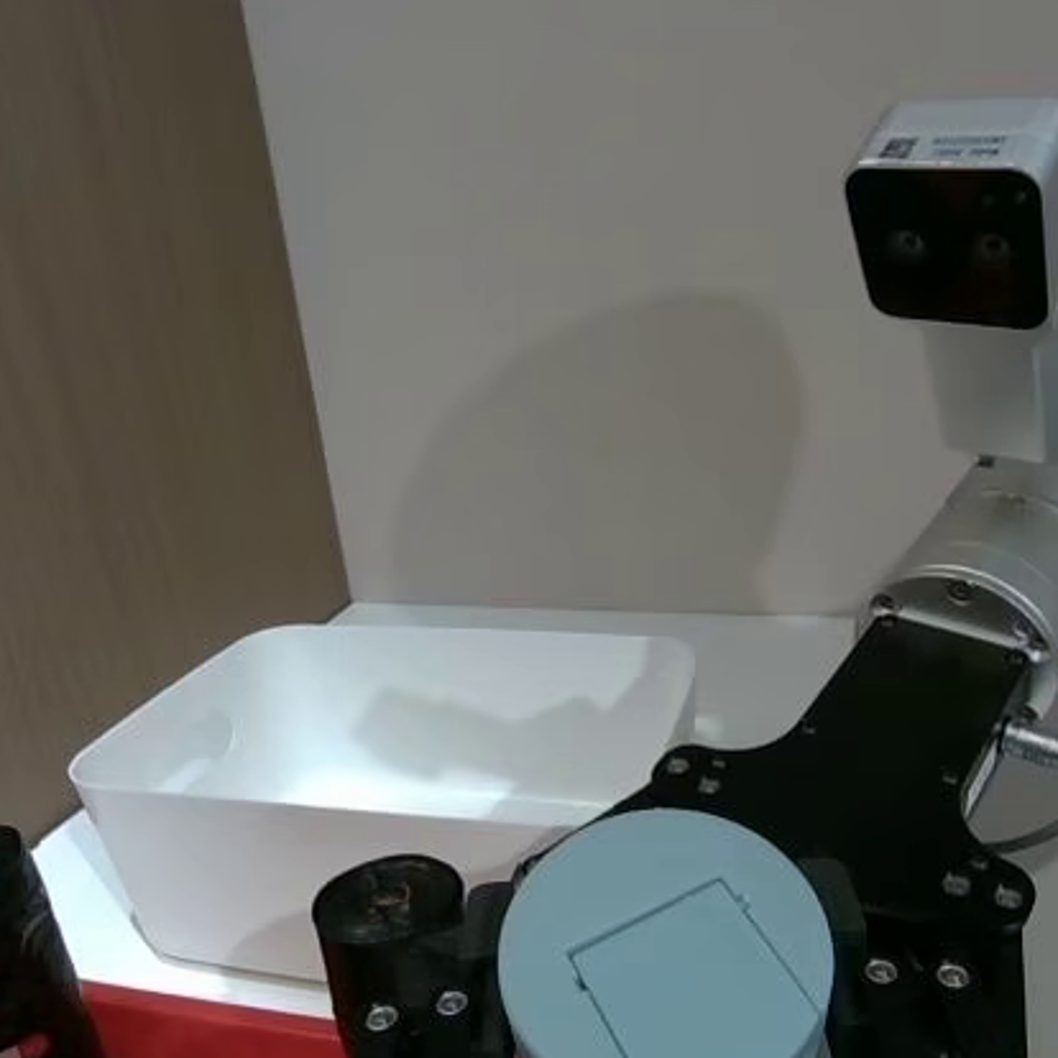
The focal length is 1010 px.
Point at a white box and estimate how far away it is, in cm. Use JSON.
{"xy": [320, 750], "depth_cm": 67.0}
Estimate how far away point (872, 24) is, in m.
0.705
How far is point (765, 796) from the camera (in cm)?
23.1
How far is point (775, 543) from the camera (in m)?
0.872
